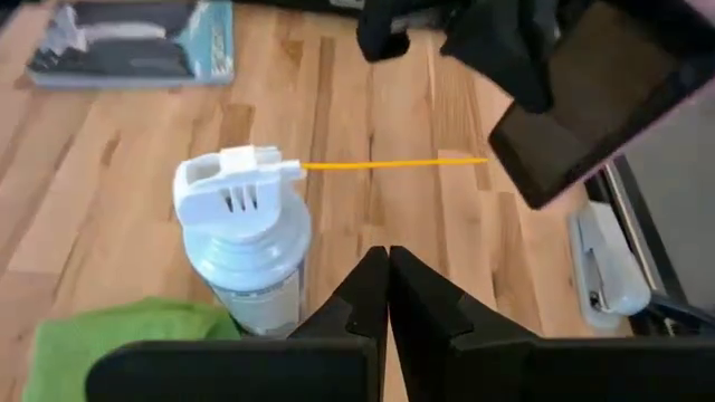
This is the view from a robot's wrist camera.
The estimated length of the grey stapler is 4.6 inches.
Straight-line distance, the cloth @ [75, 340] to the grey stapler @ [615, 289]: 18.0 inches.
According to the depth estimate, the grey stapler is 13.0 inches from the camera.
